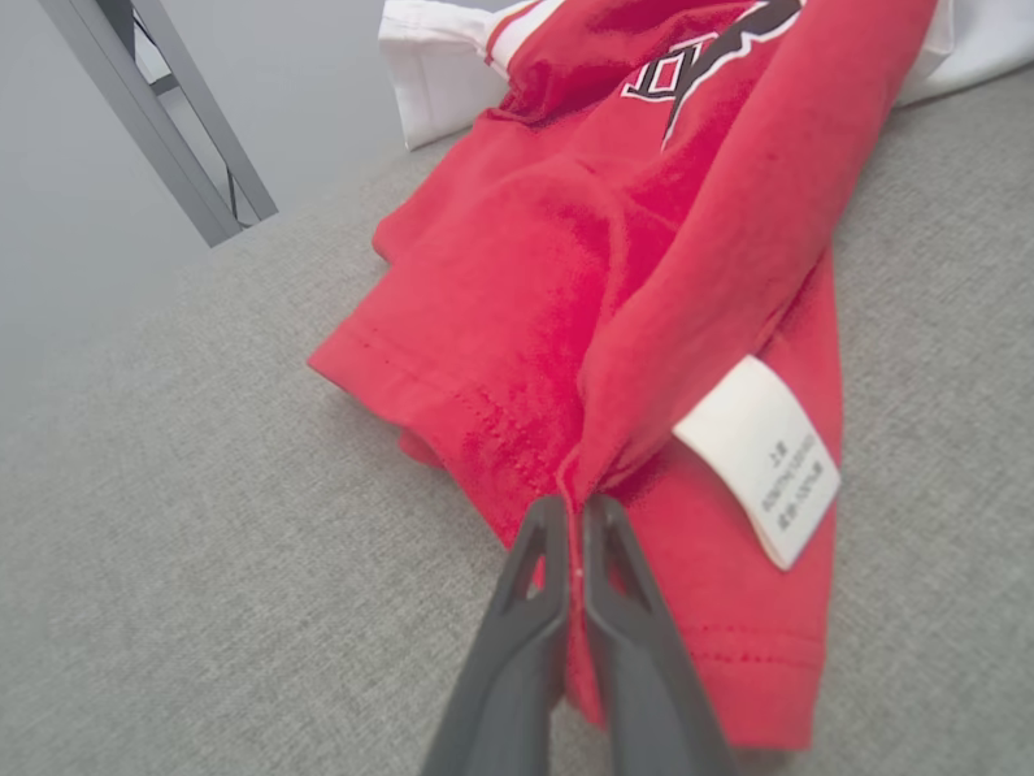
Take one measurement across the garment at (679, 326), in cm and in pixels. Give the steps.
Physical size ≈ 11.7 cm
Opposite edges: (388, 268), (839, 359)
Size in pixels = √((839 - 388)² + (359 - 268)²) = 460 px
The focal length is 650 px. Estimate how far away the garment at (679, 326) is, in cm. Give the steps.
Depth = focal length · physical size / size in pixels = 650 · 11.7 / 460 = 16.5 cm
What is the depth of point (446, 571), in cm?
13.9
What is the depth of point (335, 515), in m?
0.156
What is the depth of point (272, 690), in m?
0.129
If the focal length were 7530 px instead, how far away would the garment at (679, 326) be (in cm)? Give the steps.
Depth = focal length · physical size / size in pixels = 7530 · 11.7 / 460 = 191.5 cm
